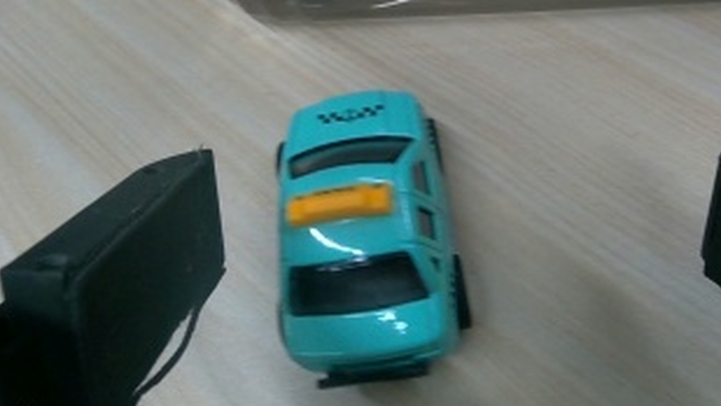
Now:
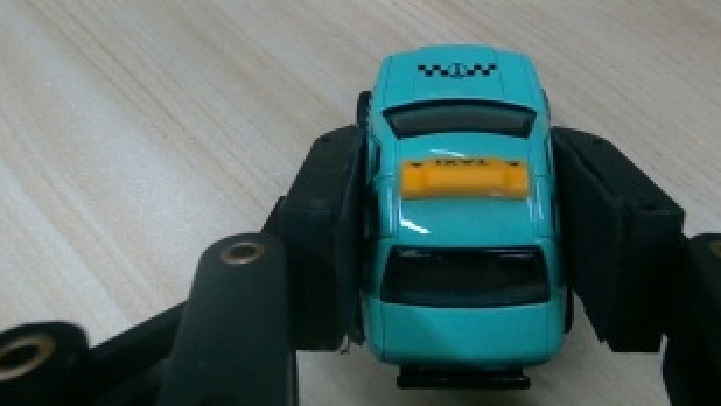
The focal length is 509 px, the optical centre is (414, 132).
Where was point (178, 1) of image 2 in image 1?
[143, 79]
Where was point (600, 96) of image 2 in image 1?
[500, 125]
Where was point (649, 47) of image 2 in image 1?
[543, 77]
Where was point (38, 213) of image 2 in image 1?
hidden
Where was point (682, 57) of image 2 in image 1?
[572, 82]
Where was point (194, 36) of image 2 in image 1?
[156, 107]
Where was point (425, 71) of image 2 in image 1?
[324, 119]
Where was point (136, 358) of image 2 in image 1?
on the gripper
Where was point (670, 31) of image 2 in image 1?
[562, 61]
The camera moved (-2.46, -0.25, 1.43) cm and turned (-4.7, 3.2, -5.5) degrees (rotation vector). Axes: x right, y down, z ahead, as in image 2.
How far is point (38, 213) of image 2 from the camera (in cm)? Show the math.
Match in image 1: hidden, so can't triangulate
Depth ≈ 12.0 cm
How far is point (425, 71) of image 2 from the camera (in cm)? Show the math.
Match in image 1: (324, 119)
Lens distortion: small
With the camera's turn undone = (324, 119) rotated by (4.7, -3.2, 5.5) degrees = (297, 67)
Shift in x = 297 - 425 = -128 px
Pixels from centre = 297 - 414 = -117 px
Depth = (focal length · move right - pixels from centre · move ahead) / shift = (509 · (-2.46) - (-117) · 1.43) / (-128) = (-1252.14 - (-167.31)) / (-128) = -1084.83 / (-128) = 8.5 cm
